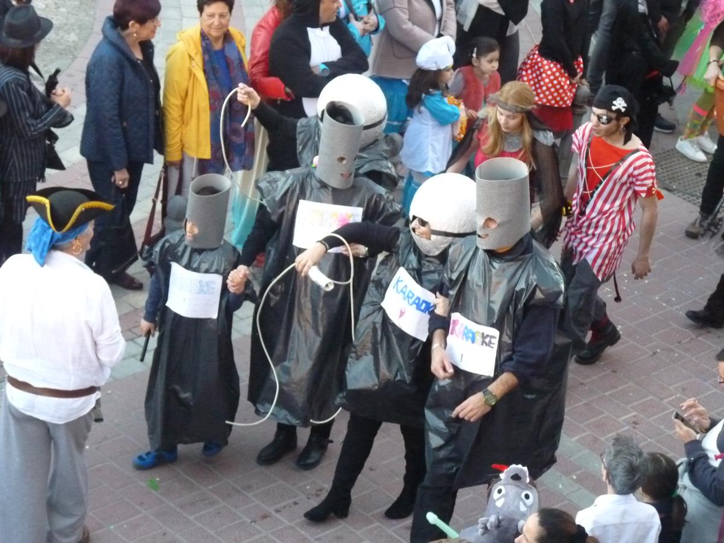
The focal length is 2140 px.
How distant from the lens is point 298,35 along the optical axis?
1303cm

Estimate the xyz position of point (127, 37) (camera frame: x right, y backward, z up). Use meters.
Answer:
(-1.36, -12.34, 1.35)

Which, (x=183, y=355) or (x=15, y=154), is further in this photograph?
(x=15, y=154)

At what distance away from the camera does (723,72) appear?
15221 mm

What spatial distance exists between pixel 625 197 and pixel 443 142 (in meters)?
2.77

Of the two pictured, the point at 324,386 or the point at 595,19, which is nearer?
the point at 324,386

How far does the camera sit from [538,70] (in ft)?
52.6

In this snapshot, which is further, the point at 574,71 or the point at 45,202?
the point at 574,71

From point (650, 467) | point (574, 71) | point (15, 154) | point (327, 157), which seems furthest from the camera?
point (574, 71)

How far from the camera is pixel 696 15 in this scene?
18.9m

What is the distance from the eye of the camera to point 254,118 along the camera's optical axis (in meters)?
13.5

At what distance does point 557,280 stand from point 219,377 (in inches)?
88.0

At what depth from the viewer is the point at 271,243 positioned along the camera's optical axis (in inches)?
398

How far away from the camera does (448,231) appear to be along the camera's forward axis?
8.83 meters

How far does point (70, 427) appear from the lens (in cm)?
870

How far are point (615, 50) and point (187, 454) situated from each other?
779 cm

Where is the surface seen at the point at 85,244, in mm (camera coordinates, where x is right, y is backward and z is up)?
(-1108, -8563, 110)

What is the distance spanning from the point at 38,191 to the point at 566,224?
443cm

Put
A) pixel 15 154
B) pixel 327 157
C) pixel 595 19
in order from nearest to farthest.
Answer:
pixel 327 157 < pixel 15 154 < pixel 595 19

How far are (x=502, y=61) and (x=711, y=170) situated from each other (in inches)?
99.6

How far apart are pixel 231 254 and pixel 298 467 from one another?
1.31 meters

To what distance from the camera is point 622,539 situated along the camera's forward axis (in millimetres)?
7647

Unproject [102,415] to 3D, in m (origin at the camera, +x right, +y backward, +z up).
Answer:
(-1.33, -10.98, -0.74)
